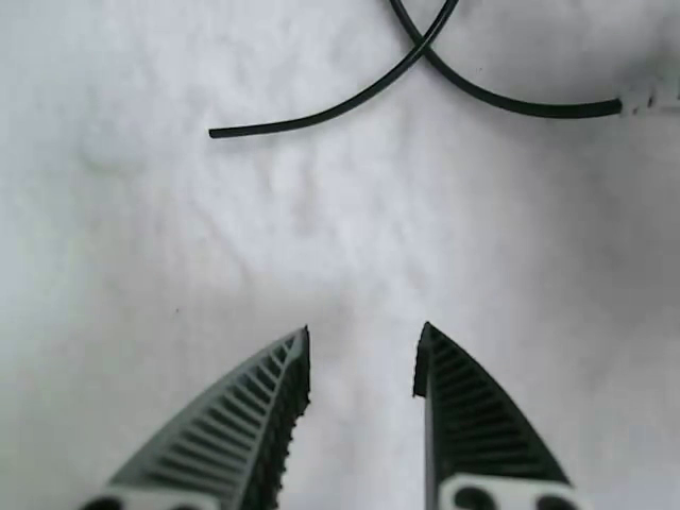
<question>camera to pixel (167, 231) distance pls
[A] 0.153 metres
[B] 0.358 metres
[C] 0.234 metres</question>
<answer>[A] 0.153 metres</answer>
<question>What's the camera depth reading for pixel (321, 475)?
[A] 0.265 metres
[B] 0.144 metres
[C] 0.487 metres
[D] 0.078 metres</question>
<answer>[B] 0.144 metres</answer>
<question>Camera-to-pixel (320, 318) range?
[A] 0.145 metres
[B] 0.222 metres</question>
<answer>[A] 0.145 metres</answer>
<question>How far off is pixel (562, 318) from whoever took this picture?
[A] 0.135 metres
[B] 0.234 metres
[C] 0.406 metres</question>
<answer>[A] 0.135 metres</answer>
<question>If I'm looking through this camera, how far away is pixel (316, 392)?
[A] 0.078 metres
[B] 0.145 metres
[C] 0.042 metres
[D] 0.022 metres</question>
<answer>[B] 0.145 metres</answer>
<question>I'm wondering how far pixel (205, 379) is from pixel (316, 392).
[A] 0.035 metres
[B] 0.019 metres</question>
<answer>[A] 0.035 metres</answer>
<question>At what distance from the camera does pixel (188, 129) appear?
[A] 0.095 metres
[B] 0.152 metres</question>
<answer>[B] 0.152 metres</answer>
